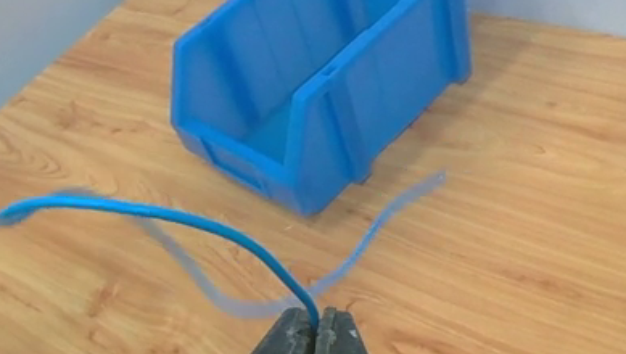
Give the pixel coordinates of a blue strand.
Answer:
(144, 211)

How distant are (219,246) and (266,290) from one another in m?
0.065

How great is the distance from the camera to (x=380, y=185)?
55.5cm

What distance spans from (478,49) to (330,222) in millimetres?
227

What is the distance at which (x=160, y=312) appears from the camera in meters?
0.524

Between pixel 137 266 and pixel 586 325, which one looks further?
pixel 137 266

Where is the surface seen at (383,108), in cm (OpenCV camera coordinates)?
(5.7, -5.3, 55.1)

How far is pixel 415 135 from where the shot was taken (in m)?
0.582

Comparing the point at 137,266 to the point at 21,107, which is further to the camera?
the point at 21,107

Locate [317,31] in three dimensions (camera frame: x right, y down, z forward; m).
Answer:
(0.006, -0.134, 0.658)

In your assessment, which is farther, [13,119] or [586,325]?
[13,119]

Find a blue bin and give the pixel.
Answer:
[324, 55]

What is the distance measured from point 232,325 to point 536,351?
0.213 meters

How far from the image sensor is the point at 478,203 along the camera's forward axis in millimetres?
515

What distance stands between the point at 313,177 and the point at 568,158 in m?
0.195

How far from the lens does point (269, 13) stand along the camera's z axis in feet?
2.004

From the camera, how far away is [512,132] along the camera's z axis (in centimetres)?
55.5

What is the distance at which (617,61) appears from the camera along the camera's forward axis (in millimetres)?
579

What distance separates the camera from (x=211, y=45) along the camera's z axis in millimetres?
577
